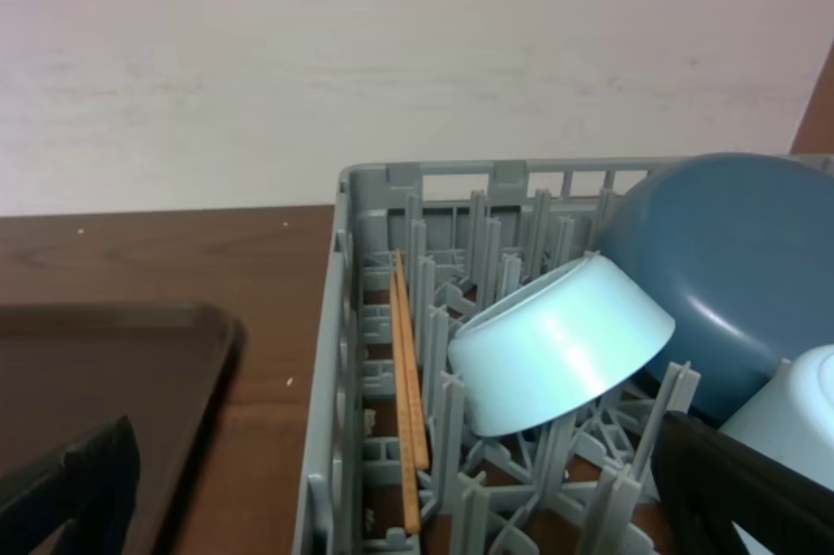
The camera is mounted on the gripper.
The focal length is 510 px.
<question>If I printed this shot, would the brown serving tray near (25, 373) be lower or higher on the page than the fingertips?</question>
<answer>higher</answer>
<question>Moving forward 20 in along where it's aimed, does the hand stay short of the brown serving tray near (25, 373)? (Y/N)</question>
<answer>N</answer>
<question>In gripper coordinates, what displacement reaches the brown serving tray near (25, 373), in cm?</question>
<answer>26.6 cm to the left / 14.3 cm down / 22.1 cm forward</answer>
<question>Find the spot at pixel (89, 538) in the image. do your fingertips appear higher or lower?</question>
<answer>higher</answer>
